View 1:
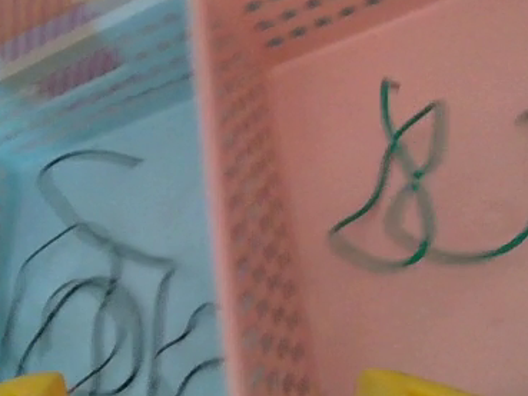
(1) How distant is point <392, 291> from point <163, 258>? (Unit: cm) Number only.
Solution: 13.4
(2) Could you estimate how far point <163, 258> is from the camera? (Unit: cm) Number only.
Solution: 33.4
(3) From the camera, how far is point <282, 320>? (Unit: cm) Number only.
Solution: 25.3
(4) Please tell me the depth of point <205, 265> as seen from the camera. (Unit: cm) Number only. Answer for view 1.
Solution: 32.0
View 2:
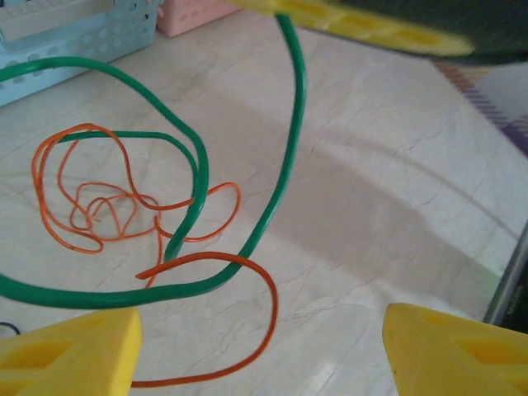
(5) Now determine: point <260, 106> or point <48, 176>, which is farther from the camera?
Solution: point <260, 106>
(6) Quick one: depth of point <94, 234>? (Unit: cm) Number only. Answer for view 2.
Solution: 23.8
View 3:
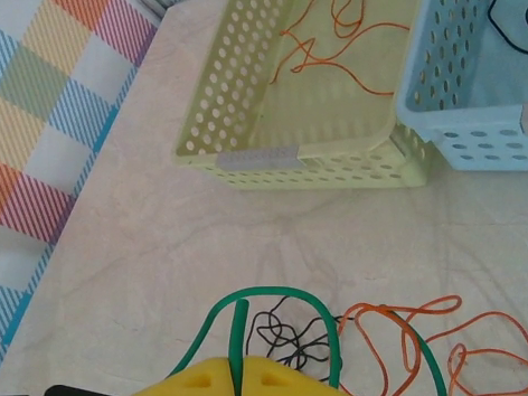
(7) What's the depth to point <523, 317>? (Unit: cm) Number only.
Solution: 25.4
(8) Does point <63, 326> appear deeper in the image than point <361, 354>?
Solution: yes
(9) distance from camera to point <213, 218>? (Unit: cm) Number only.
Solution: 45.1
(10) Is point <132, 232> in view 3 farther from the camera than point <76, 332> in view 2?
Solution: yes
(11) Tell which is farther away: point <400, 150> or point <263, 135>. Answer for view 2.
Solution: point <400, 150>
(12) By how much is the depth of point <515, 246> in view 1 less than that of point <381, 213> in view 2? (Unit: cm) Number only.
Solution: 7.7
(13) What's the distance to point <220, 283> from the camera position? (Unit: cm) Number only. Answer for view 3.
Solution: 40.5
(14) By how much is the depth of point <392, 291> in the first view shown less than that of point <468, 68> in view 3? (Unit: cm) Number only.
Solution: 5.2
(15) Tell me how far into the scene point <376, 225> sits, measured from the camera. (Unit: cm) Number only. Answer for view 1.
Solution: 29.0
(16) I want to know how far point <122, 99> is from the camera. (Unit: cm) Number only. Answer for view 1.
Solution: 36.8
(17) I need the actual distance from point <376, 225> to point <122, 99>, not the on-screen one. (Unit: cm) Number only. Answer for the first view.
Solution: 18.7
